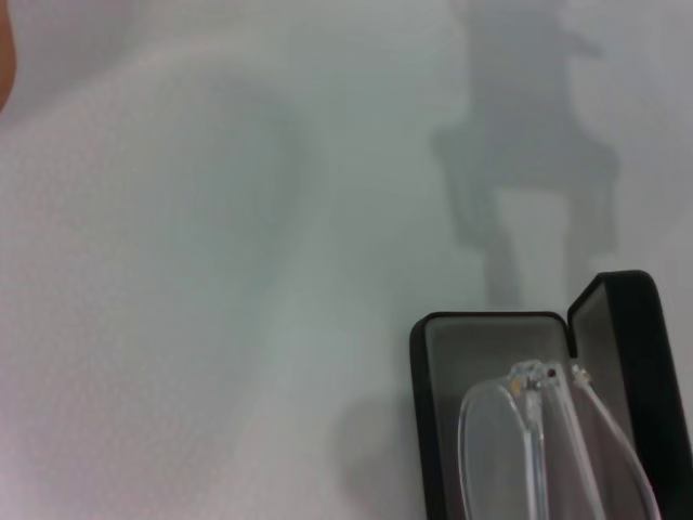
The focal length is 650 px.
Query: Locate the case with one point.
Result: (493,333)
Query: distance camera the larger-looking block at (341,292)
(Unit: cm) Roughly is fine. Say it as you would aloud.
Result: not in this picture
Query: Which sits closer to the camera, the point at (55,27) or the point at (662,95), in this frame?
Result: the point at (55,27)
